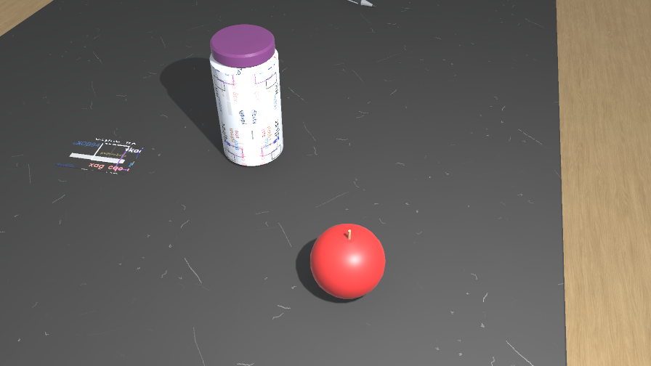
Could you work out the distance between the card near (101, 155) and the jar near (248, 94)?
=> 21.3 centimetres
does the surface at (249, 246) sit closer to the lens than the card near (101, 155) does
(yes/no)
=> Yes
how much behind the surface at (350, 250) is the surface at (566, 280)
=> 85.3 centimetres
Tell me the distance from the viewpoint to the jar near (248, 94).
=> 54.4 centimetres
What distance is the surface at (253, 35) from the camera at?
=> 54.4 centimetres
